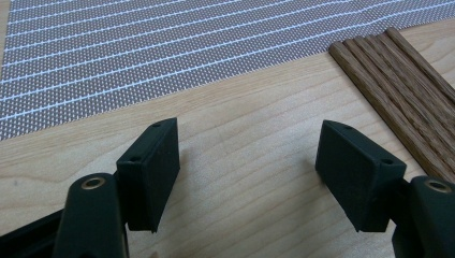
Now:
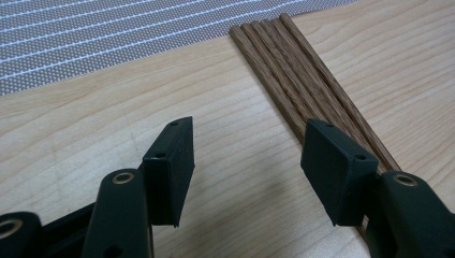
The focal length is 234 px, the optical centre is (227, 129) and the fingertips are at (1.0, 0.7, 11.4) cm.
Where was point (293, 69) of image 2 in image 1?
[415, 94]
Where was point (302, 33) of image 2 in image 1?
[416, 51]
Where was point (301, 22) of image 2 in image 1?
[407, 37]
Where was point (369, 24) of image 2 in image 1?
out of view
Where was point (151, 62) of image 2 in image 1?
[245, 81]
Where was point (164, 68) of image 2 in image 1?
[260, 88]
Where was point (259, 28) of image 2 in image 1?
[364, 44]
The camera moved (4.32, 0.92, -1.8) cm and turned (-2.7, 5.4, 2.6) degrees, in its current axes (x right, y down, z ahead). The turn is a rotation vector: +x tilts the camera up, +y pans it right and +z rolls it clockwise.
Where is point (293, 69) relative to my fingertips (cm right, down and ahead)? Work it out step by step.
Same point in image 1: (415, 94)
Lens distortion: small
With the camera's turn undone = (415, 94) rotated by (2.7, -5.4, -2.6) degrees = (381, 78)
Shift in x = 381 − 293 = 88 px
Pixels from centre = 381 − 227 = 154 px
Depth = (focal length × move right − pixels from centre × move ahead) / shift = (234 × 4.32 − 154 × (-1.8)) / 88 = (1010.88 − (-277.2)) / 88 = 1288.08 / 88 = 14.6 cm
Right of the camera = (x − centre x) × depth / focal length = (293 − 227) × 14.6 / 234 = 4.1 cm
Down from the camera = (y − centre y) × depth / focal length = (69 − 129) × 14.6 / 234 = -3.7 cm
Offset = (right, down, depth) − fingertips = (4.1, -3.7, 14.6) − (1.0, 0.7, 11.4) = (3.1, -4.4, 3.2) cm
Between the fingers? no
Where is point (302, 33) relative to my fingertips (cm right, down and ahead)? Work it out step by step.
Same point in image 1: (416, 51)
Lens distortion: small
With the camera's turn undone = (416, 51) rotated by (2.7, -5.4, -2.6) degrees = (381, 37)
Shift in x = 381 − 302 = 79 px
Pixels from centre = 381 − 227 = 154 px
Depth = (focal length × move right − pixels from centre × move ahead) / shift = (234 × 4.32 − 154 × (-1.8)) / 79 = (1010.88 − (-277.2)) / 79 = 1288.08 / 79 = 16.3 cm
Right of the camera = (x − centre x) × depth / focal length = (302 − 227) × 16.3 / 234 = 5.2 cm
Down from the camera = (y − centre y) × depth / focal length = (33 − 129) × 16.3 / 234 = -6.7 cm
Offset = (right, down, depth) − fingertips = (5.2, -6.7, 16.3) − (1.0, 0.7, 11.4) = (4.2, -7.4, 4.9) cm
Between the fingers? no
